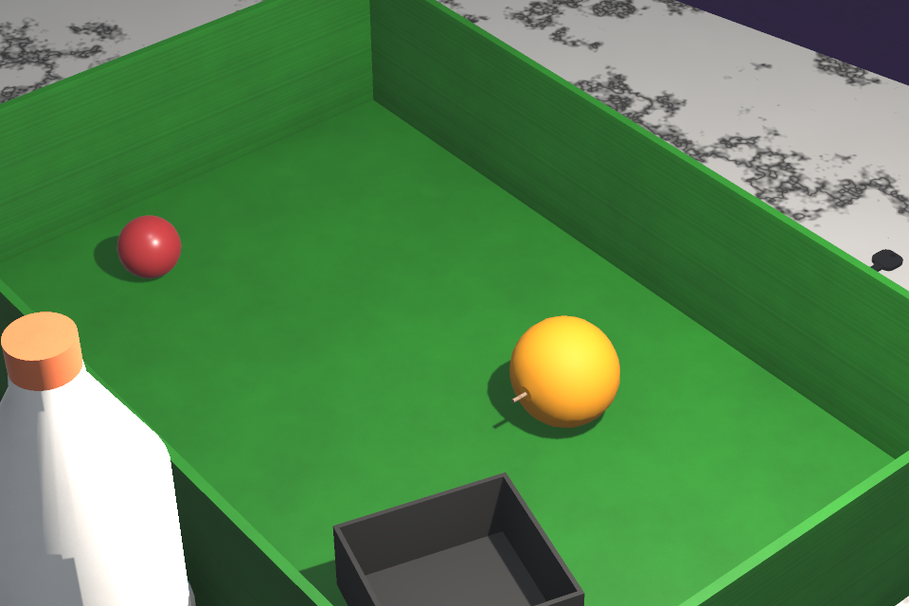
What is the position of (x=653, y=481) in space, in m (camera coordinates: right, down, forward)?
(0.119, 0.106, 1.107)

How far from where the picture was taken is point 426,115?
4.533 feet

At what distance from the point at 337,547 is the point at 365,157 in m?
0.429

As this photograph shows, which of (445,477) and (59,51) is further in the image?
(59,51)

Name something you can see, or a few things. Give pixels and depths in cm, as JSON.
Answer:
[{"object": "ball", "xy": [149, 246], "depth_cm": 123.3}]

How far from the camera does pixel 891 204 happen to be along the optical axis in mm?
1328

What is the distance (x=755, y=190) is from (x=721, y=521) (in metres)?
0.340

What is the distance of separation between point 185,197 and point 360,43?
181mm

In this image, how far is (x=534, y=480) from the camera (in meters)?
1.108

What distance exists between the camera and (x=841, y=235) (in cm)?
130.0

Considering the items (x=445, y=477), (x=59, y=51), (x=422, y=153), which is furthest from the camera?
(x=59, y=51)

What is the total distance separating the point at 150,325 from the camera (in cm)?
122.3

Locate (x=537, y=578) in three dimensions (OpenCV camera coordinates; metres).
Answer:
(0.046, 0.153, 1.034)

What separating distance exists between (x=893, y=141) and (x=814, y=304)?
31.6 centimetres

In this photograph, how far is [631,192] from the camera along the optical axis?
4.002 ft

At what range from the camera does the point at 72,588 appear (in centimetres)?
76.4

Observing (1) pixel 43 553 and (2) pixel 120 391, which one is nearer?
(1) pixel 43 553

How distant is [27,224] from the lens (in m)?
1.275
